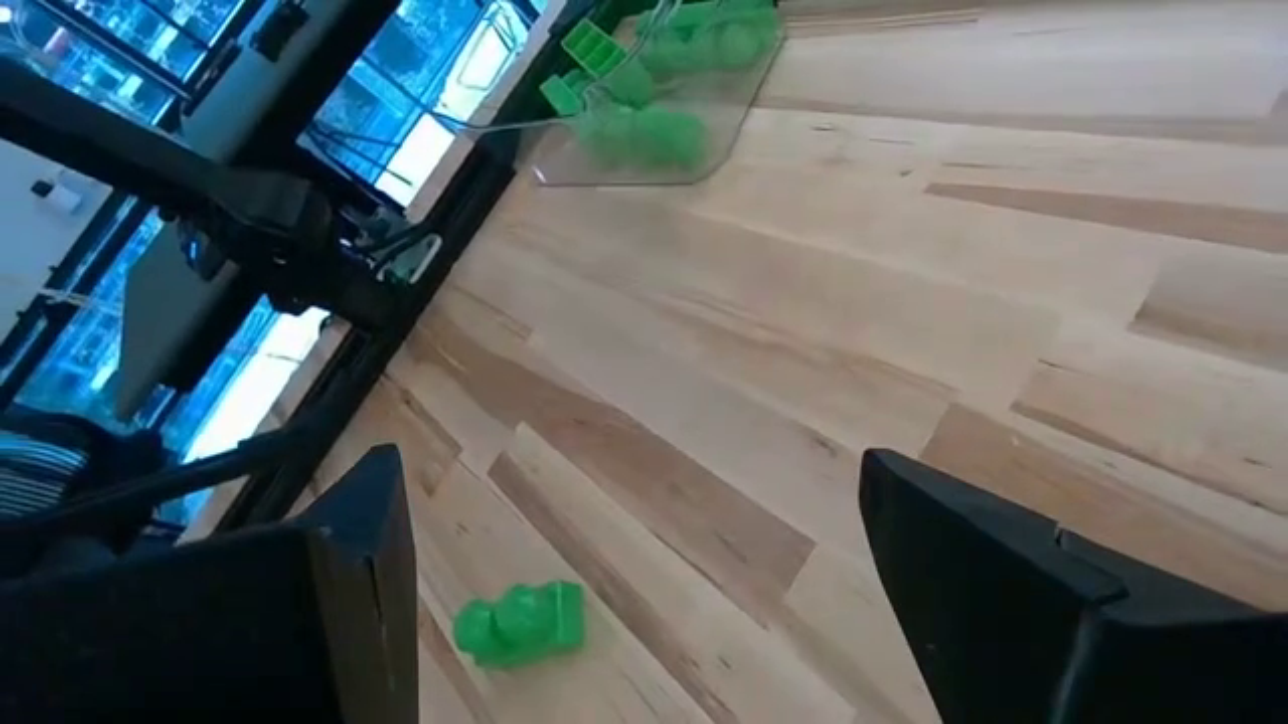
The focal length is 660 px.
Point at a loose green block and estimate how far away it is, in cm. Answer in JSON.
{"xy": [520, 622], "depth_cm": 32.3}
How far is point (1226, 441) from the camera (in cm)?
21.7
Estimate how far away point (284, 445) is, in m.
0.577
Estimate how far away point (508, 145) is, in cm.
57.7
